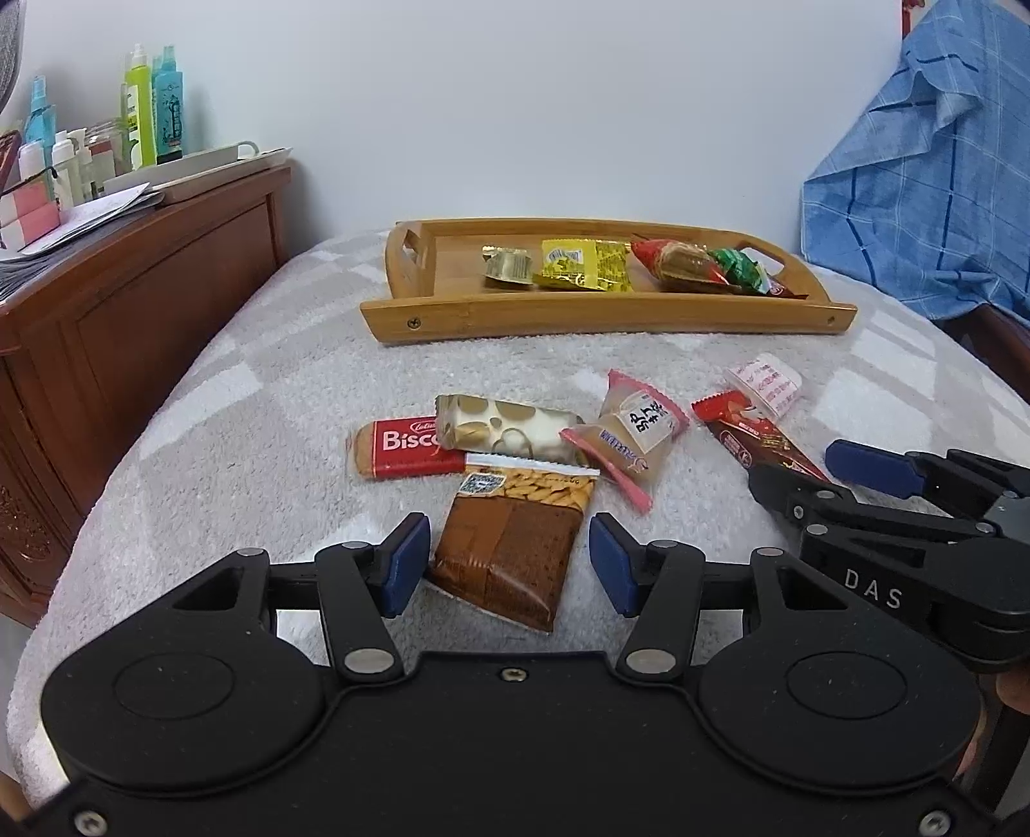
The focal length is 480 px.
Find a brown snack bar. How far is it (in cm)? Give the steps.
Location: (512, 548)
Opposite edges: (447, 517), (571, 553)
Size in the image = √((571 - 447)² + (553 - 517)²) = 129 px
Physical size ≈ 4.2 cm
Distance from the camera = focal length × physical size / size in the image = 480 × 4.2 / 129 = 15.6 cm
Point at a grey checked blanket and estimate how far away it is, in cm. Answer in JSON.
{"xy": [213, 413], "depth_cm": 24.9}
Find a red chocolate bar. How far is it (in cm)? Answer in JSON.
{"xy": [747, 432], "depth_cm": 20.7}
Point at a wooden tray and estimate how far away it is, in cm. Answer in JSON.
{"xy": [606, 316], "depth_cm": 29.8}
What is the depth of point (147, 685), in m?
0.04
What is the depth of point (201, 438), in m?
0.23
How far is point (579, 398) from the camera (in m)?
0.24
